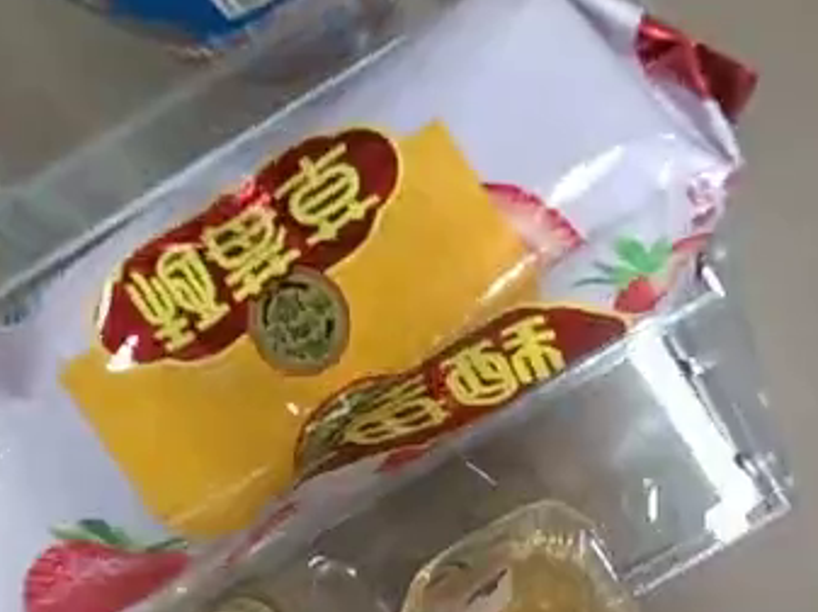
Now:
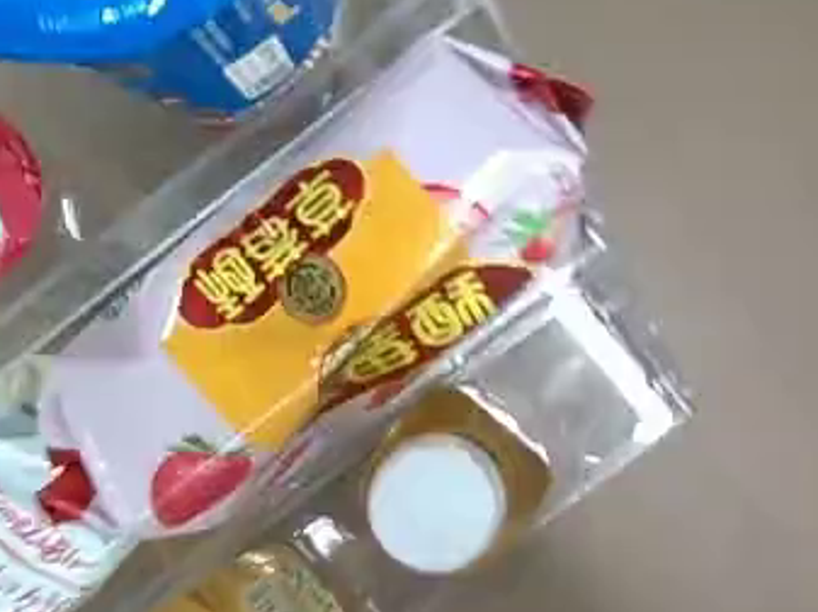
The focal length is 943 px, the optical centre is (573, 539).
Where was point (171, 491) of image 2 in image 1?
[53, 597]
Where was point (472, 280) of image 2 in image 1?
[539, 327]
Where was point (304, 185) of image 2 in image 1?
[307, 164]
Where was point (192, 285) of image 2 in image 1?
[123, 293]
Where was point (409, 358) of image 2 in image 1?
[437, 419]
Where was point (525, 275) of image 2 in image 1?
[615, 327]
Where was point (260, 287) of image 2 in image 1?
[223, 309]
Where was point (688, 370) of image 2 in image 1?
[790, 450]
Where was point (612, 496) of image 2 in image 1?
[674, 594]
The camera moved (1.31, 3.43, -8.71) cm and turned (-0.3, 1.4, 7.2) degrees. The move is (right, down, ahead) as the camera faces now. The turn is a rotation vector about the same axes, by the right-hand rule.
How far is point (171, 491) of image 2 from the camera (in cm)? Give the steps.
Same point in image 1: (53, 597)
Lens distortion: small
Without the rotation = (53, 597) rotated by (0.3, -1.4, -7.2) degrees = (34, 660)
Disparity in y = 660 - 491 = 169 px
Pixels from centre = 660 - 539 = 121 px
Depth = (focal length * move down - pixels from centre * move ahead) / disparity = (943 * 3.43 - 121 * (-8.71)) / 169 = (3234.49 - (-1053.91)) / 169 = 4288.4 / 169 = 25.4 cm
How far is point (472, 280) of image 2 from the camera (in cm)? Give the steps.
Same point in image 1: (539, 327)
Lens distortion: small
Without the rotation = (539, 327) rotated by (0.3, -1.4, -7.2) degrees = (489, 329)
Disparity in y = 329 - 280 = 49 px
Pixels from centre = 329 - 539 = -210 px
Depth = (focal length * move down - pixels from centre * move ahead) / disparity = (943 * 3.43 - (-210) * (-8.71)) / 49 = (3234.49 - 1829.1) / 49 = 1405.39 / 49 = 28.7 cm
